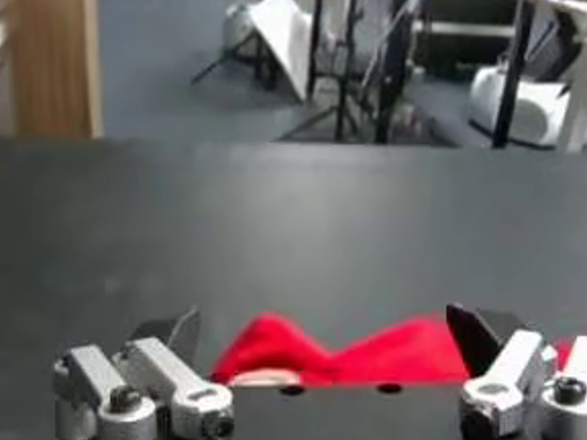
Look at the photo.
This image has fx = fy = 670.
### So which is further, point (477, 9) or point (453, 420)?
Point (477, 9) is more distant.

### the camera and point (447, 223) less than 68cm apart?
yes

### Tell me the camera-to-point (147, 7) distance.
481.7cm.

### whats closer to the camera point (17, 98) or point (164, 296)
Point (164, 296) is the nearer one.

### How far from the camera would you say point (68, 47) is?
100.9cm.

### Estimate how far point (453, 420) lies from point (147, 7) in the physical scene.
I get 504.6cm.

